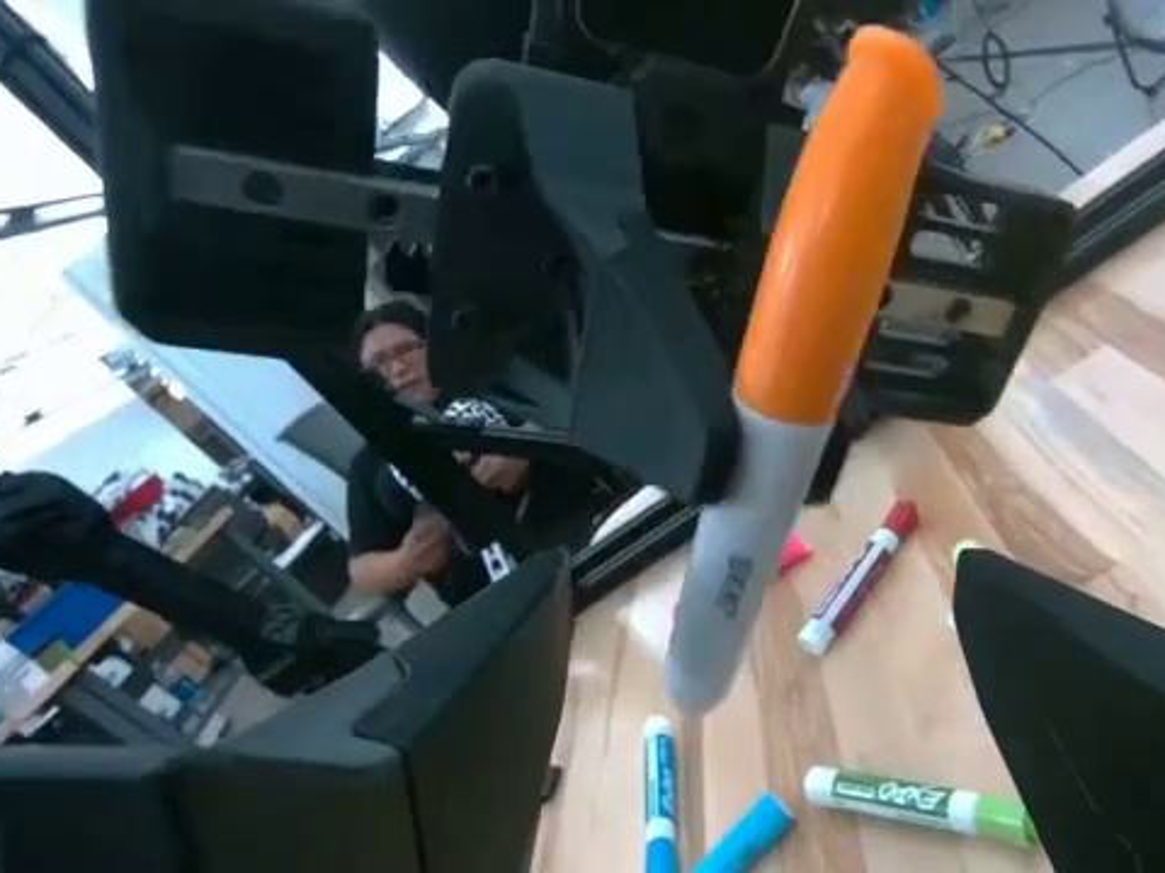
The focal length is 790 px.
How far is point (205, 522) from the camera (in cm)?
391.5
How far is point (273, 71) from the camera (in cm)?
13.3
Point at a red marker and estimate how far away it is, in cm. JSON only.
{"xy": [833, 617], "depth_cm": 48.4}
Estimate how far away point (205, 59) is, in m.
0.13
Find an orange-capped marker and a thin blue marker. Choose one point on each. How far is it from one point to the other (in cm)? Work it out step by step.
Orange-capped marker: at (855, 178), depth ≈ 7.4 cm
Thin blue marker: at (654, 735), depth ≈ 50.4 cm
Gap across the image ≈ 21.7 cm
Depth gap = 50.4 - 7.4 = 43.0 cm
Total distance = √(gap across the image² + depth gap²) = √(21.7² + 43.0²) = 48.2 cm
